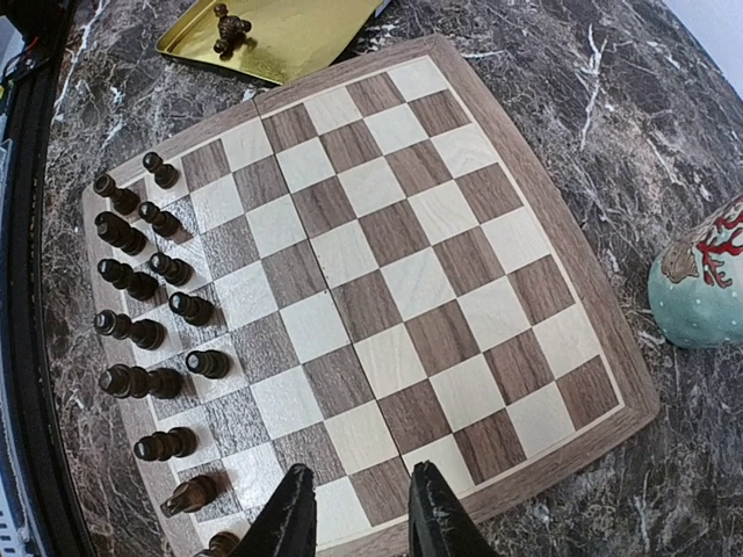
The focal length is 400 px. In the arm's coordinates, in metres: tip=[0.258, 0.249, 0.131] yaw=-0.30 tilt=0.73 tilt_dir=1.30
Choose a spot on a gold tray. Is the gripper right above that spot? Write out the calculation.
Gold tray: pixel (297, 37)
Where the gripper would land: (368, 439)
Offset right in the picture ≈ -0.056 m
Offset up in the picture ≈ 0.298 m
Picture right, in the arm's axes = (cos(yaw), sin(yaw)) = (cos(-0.30), sin(-0.30)) = (0.955, -0.296)
Picture up, in the arm's axes = (-sin(yaw), cos(yaw)) = (0.296, 0.955)
Move = offset right * picture right + offset up * picture up = -0.056 * (0.955, -0.296) + 0.298 * (0.296, 0.955) = (0.035, 0.301) m
New position = tip + move = (0.258, 0.249) + (0.035, 0.301) = (0.293, 0.550) m
Distance to move = sqrt(0.035^2 + 0.301^2) = 0.303 m
Lined up (within 0.02 m)? 0.303 >= 0.02, so no
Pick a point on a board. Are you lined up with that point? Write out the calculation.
Board: pixel (401, 275)
Where the gripper would land: (368, 439)
Offset right in the picture ≈ 0.016 m
Offset up in the picture ≈ 0.083 m
Picture right, in the arm's axes = (cos(yaw), sin(yaw)) = (cos(-0.30), sin(-0.30)) = (0.955, -0.296)
Picture up, in the arm's axes = (-sin(yaw), cos(yaw)) = (0.296, 0.955)
Move = offset right * picture right + offset up * picture up = 0.016 * (0.955, -0.296) + 0.083 * (0.296, 0.955) = (0.040, 0.075) m
New position = tip + move = (0.258, 0.249) + (0.040, 0.075) = (0.298, 0.324) m
Distance to move = sqrt(0.040^2 + 0.075^2) = 0.085 m
Lined up (within 0.02 m)? 0.085 >= 0.02, so no
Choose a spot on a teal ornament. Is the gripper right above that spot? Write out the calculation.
Teal ornament: pixel (694, 281)
Where the gripper would land: (368, 439)
Offset right in the picture ≈ 0.183 m
Offset up in the picture ≈ 0.069 m
Picture right, in the arm's axes = (cos(yaw), sin(yaw)) = (cos(-0.30), sin(-0.30)) = (0.955, -0.296)
Picture up, in the arm's axes = (-sin(yaw), cos(yaw)) = (0.296, 0.955)
Move = offset right * picture right + offset up * picture up = 0.183 * (0.955, -0.296) + 0.069 * (0.296, 0.955) = (0.195, 0.012) m
New position = tip + move = (0.258, 0.249) + (0.195, 0.012) = (0.453, 0.261) m
Distance to move = sqrt(0.195^2 + 0.012^2) = 0.195 m
Lined up (within 0.02 m)? 0.195 >= 0.02, so no
